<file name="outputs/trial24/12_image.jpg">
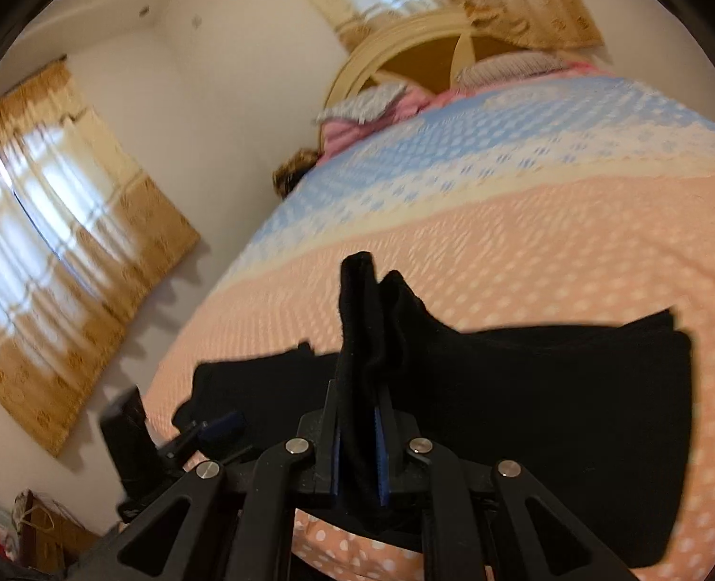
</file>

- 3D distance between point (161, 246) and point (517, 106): 181 centimetres.
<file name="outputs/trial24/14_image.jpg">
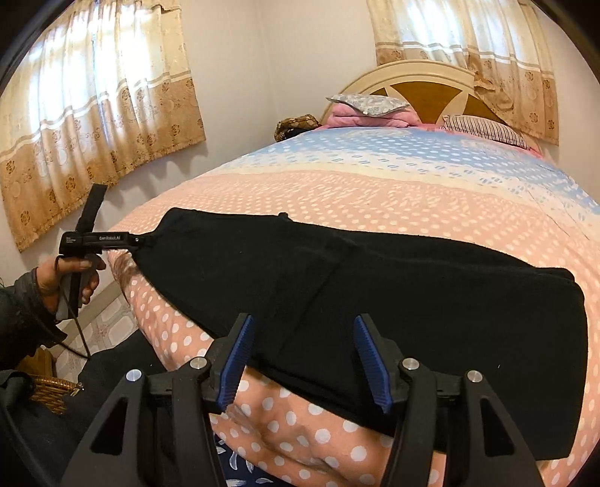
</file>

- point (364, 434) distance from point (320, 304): 9 centimetres.
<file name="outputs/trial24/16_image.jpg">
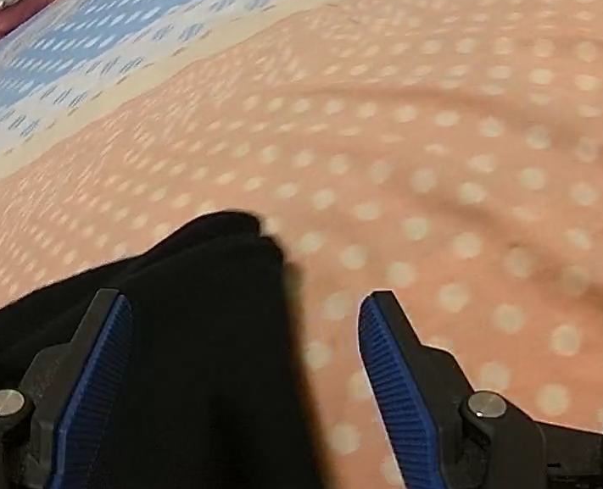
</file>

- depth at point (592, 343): 13 centimetres.
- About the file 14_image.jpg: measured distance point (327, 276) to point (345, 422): 10 centimetres.
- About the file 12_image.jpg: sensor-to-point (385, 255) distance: 39 centimetres.
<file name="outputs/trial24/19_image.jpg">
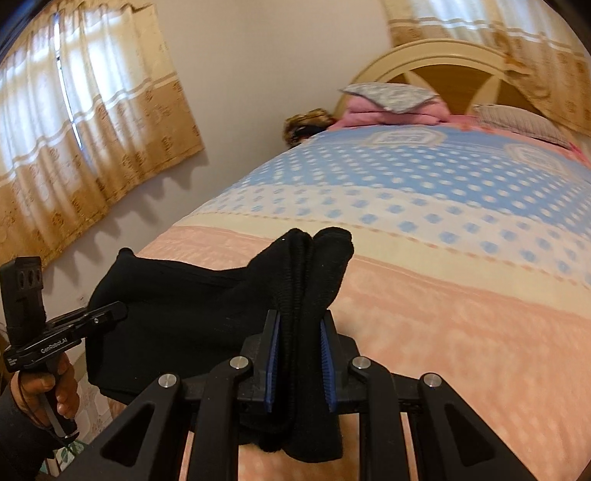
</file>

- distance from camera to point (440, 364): 17 centimetres.
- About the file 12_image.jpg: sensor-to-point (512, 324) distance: 20 centimetres.
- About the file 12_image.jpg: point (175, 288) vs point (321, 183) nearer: Point (321, 183).
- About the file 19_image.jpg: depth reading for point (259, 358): 8 centimetres.
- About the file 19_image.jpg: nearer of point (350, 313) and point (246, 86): Point (350, 313).
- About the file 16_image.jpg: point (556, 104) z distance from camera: 18 centimetres.
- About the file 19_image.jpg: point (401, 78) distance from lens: 127 centimetres.
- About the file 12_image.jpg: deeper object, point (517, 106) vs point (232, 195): Point (232, 195).
